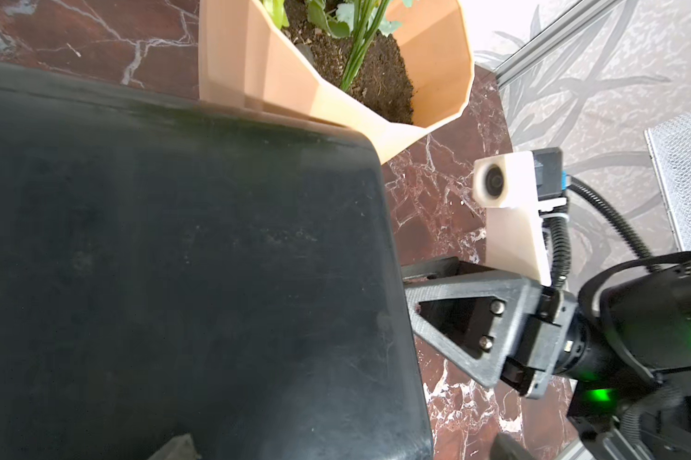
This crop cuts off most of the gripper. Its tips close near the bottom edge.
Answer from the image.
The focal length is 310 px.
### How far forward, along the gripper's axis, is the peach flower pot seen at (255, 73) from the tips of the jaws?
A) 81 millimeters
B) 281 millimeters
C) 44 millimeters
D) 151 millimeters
D

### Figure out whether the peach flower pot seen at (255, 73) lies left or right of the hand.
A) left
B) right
A

